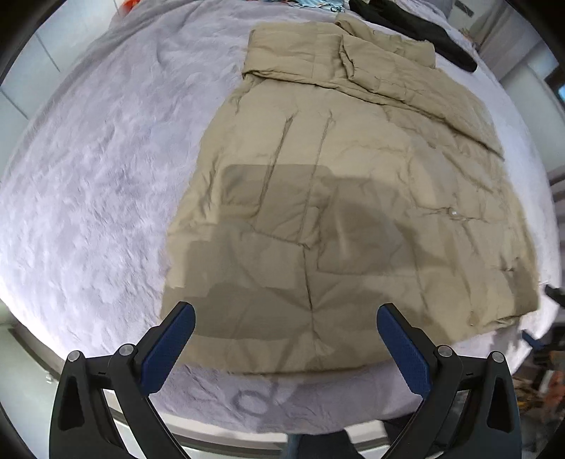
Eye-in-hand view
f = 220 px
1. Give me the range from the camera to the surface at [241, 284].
about 15.8 centimetres
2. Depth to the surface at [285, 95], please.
about 21.4 centimetres
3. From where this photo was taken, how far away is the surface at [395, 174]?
about 19.2 centimetres
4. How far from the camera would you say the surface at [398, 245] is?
about 17.8 centimetres
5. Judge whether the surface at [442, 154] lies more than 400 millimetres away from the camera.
no
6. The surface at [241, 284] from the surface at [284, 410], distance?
about 11.2 centimetres
